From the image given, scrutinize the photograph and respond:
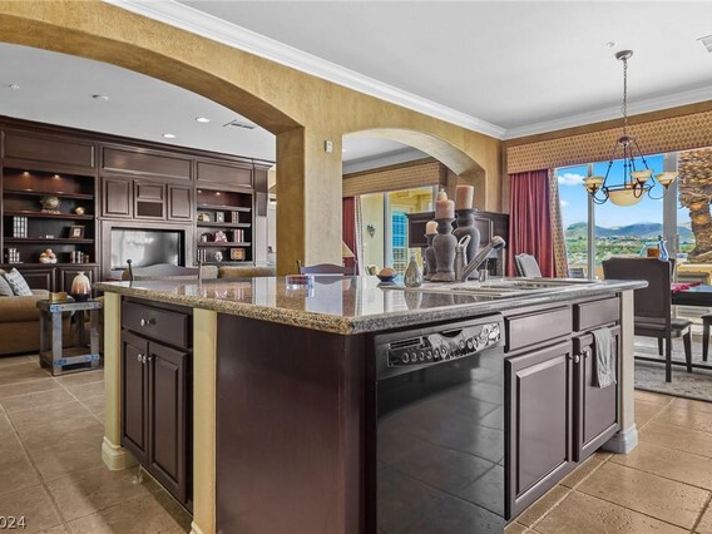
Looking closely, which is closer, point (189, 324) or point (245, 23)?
point (189, 324)

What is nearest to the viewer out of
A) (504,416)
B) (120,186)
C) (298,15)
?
(504,416)

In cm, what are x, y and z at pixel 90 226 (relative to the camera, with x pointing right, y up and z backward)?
(-406, 62, -706)

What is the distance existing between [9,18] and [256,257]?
21.0ft

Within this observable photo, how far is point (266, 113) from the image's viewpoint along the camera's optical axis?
165 inches

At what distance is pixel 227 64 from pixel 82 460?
3.01 meters

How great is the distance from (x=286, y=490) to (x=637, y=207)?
6.26m

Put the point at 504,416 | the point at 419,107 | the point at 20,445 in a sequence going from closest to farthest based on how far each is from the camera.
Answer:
the point at 504,416 → the point at 20,445 → the point at 419,107

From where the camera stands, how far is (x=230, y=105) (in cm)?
423

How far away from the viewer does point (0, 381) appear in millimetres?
3730

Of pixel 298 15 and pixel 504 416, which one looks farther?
pixel 298 15

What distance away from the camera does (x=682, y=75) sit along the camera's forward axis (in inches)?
186

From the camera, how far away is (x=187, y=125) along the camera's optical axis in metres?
6.40

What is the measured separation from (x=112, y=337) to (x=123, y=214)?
18.8ft

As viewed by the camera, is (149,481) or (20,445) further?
(20,445)

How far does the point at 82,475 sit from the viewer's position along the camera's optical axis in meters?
2.13

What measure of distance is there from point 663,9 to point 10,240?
7.64m

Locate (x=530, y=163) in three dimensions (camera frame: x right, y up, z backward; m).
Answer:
(2.42, 1.43, -6.47)

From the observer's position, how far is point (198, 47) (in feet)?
11.7

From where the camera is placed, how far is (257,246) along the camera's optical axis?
9.05 metres

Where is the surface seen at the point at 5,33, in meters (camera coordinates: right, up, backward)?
(-2.25, 1.50, -2.95)

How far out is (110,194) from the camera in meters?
7.07

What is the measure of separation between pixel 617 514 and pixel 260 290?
166 centimetres
